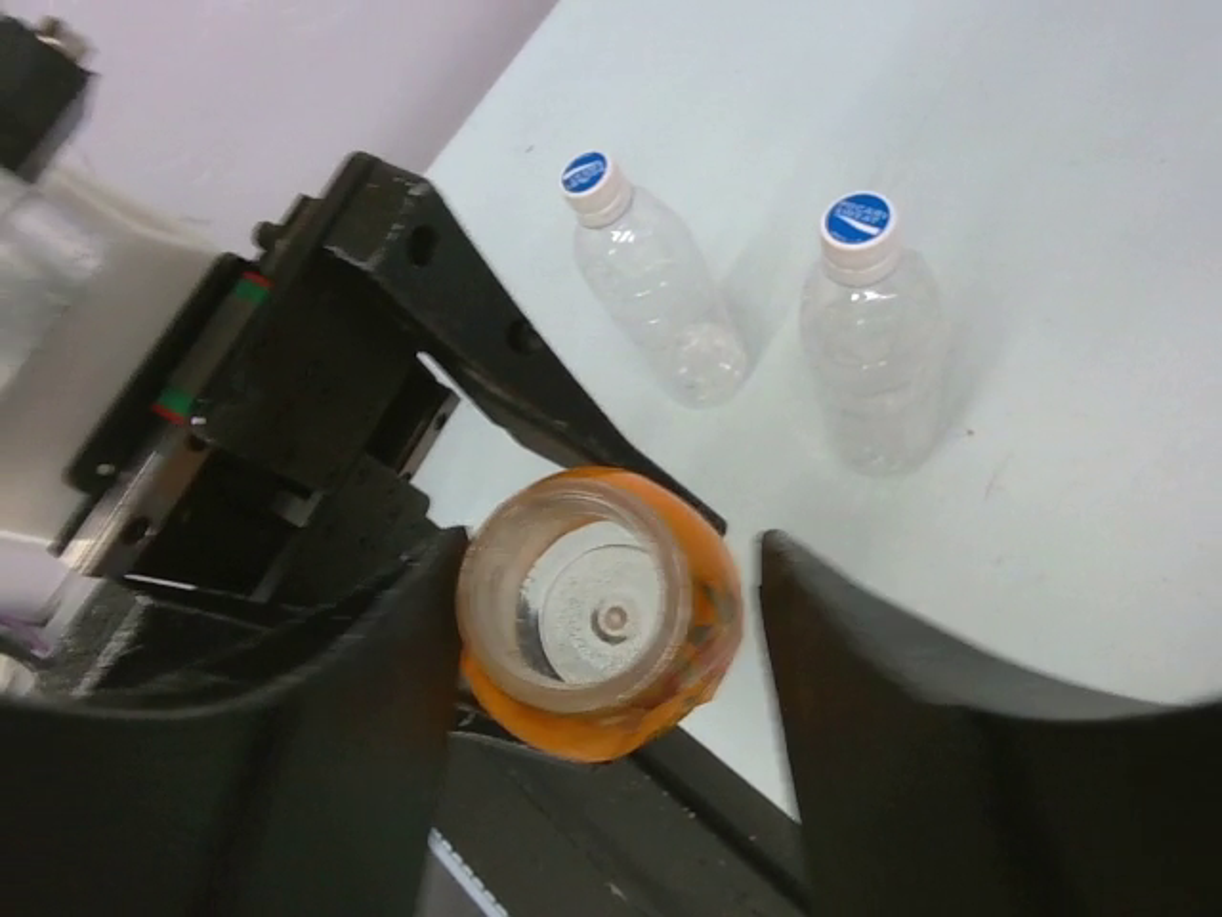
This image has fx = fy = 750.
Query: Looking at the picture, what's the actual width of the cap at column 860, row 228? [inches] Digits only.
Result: 1.2
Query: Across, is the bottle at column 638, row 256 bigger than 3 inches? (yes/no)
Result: No.
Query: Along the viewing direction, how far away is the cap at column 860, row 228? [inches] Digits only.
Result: 11.4
